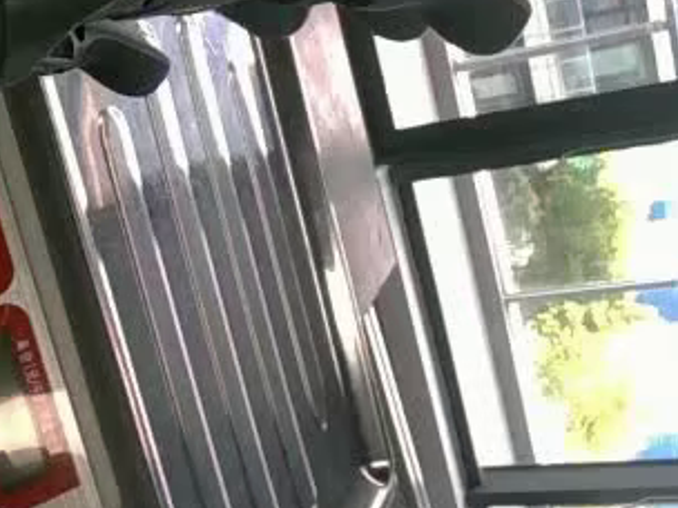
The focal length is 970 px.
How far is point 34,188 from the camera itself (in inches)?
11.02

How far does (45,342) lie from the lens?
29.0 cm

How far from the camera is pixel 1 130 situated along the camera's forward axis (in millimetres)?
271

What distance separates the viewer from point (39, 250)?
0.284 metres
